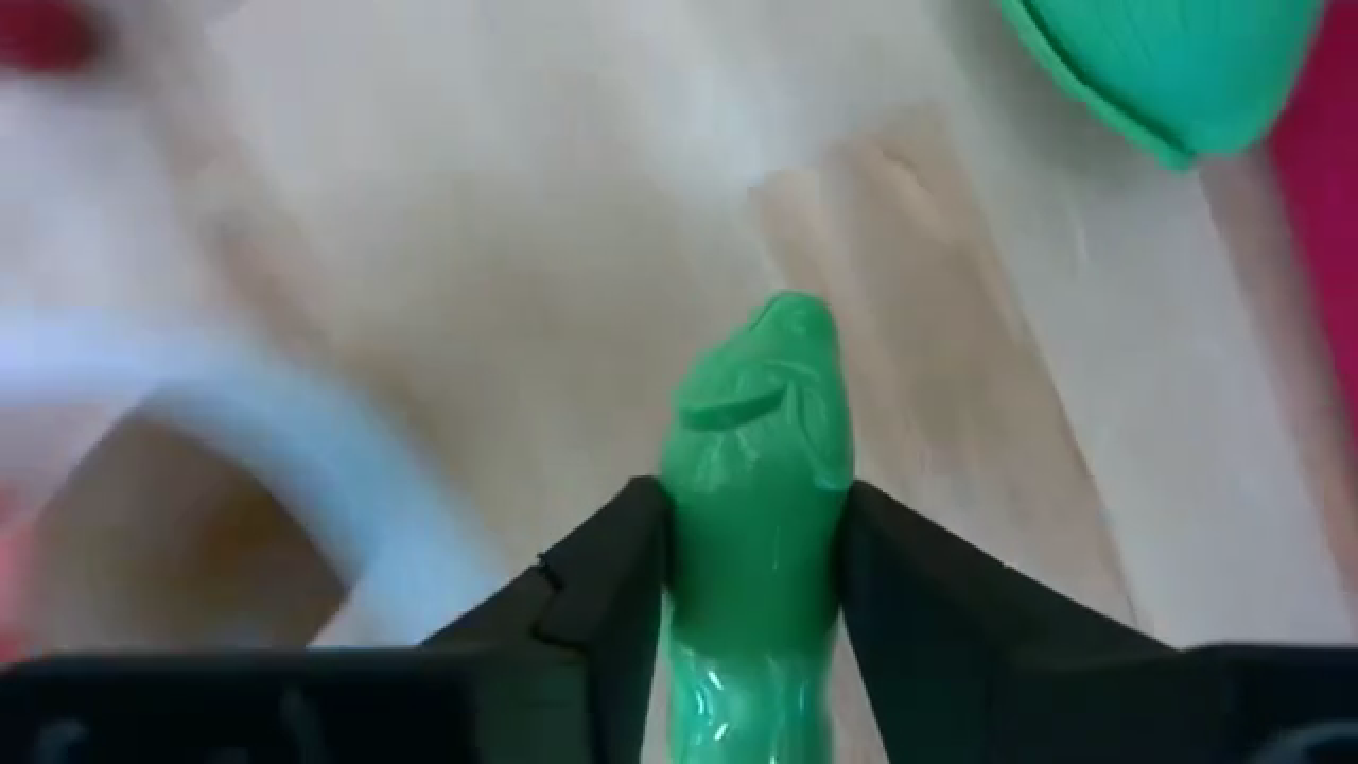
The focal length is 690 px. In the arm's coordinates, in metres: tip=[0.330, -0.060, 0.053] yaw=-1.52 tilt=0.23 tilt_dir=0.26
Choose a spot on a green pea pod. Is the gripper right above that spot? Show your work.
Green pea pod: pixel (756, 459)
Spot straight below the gripper: (748, 508)
Error right in the image ≈ 0.000 m
Error up in the image ≈ 0.011 m
Image right, in the arm's axes = (cos(yaw), sin(yaw)) = (cos(-1.52), sin(-1.52)) = (0.051, -0.999)
Image up, in the arm's axes = (-sin(yaw), cos(yaw)) = (0.999, 0.051)
Move = error right * image right + error up * image up = 0.000 * (0.051, -0.999) + 0.011 * (0.999, 0.051) = (0.011, 0.001) m
New position = tip + move = (0.330, -0.060) + (0.011, 0.001) = (0.341, -0.059) m
Distance to move = sqrt(0.011^2 + 0.001^2) = 0.011 m
Lined up (within 0.02 m)? 0.011 < 0.02, so yes
